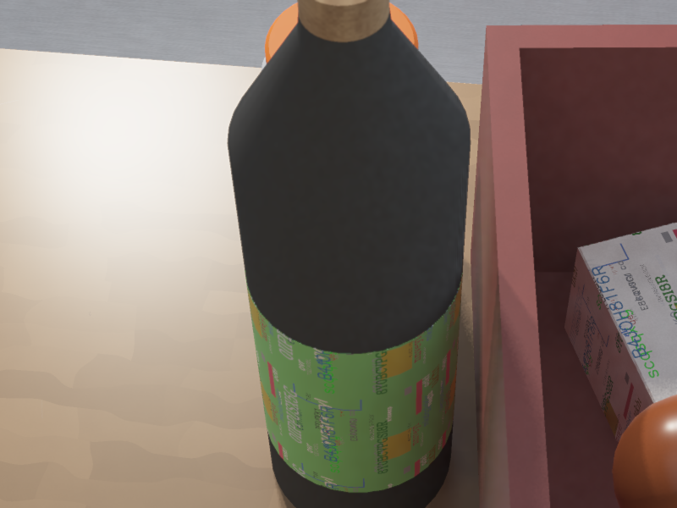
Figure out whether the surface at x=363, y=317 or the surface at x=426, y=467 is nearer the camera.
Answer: surface at x=363, y=317
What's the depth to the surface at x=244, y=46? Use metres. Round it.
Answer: 2.12
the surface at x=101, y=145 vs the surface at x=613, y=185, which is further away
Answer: surface at x=101, y=145
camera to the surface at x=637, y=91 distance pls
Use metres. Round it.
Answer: 0.66
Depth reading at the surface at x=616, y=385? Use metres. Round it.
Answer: 0.69
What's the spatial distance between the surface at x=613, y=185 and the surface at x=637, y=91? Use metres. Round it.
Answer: 0.07
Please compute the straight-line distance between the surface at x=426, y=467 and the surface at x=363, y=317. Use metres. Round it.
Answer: 0.14
